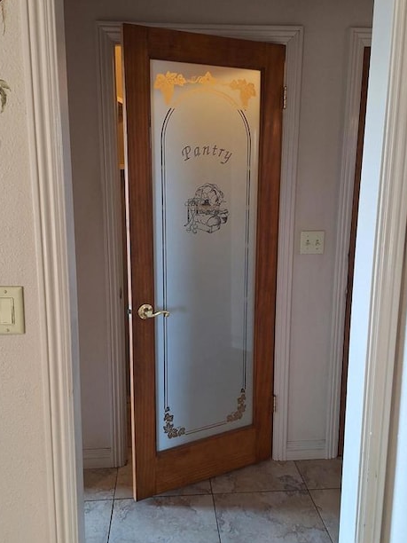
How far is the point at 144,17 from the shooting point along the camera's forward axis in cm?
225

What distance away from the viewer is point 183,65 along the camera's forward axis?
84.6 inches

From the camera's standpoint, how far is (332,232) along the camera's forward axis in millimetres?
2509

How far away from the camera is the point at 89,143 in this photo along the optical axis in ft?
7.61

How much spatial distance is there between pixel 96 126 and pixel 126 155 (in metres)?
0.33

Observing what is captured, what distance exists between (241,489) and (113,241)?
1338mm

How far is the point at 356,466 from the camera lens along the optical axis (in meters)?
1.44

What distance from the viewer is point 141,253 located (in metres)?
2.17

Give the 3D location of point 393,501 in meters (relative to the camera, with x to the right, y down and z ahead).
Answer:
(0.52, 0.63, 1.38)

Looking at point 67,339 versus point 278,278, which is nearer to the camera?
point 67,339

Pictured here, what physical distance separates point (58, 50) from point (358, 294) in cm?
98

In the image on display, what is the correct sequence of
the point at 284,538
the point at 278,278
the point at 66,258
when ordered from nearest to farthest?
the point at 66,258 < the point at 284,538 < the point at 278,278

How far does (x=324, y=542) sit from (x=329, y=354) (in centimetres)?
88

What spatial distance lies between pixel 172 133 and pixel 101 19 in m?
0.59

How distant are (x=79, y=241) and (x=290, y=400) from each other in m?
1.33

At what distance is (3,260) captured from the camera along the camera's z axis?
4.04 feet

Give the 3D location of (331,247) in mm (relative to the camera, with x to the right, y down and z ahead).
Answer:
(634, -121, 2518)

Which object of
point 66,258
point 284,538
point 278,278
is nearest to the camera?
point 66,258

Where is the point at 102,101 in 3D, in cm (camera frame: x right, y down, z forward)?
(-45, -75, 228)

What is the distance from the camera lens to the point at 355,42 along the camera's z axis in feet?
7.63

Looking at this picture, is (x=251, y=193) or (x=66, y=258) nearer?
(x=66, y=258)

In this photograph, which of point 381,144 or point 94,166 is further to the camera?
point 94,166

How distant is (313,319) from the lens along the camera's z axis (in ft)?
8.46
